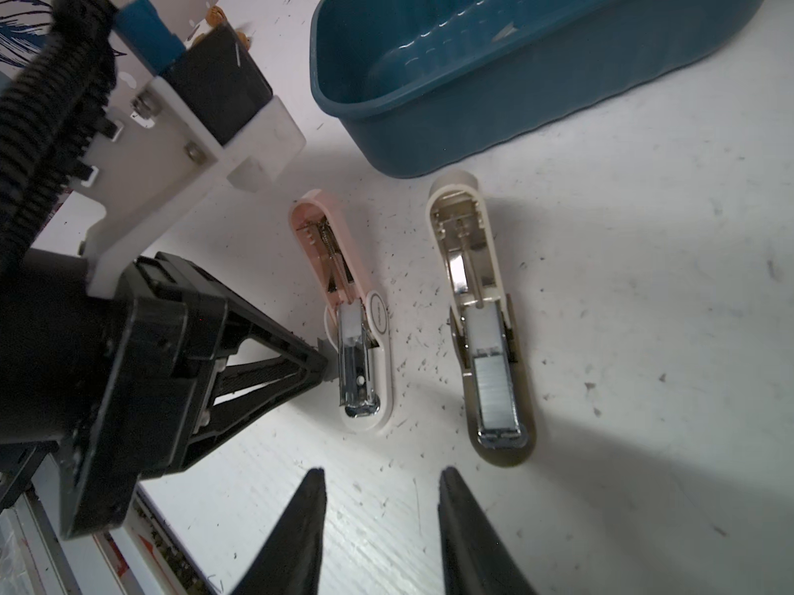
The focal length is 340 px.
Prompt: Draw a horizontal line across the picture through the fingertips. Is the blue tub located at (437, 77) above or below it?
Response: above

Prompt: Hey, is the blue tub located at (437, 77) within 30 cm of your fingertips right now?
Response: yes

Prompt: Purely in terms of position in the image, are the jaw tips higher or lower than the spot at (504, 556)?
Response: higher

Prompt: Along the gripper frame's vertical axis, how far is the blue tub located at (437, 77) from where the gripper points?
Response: up 10.1 cm

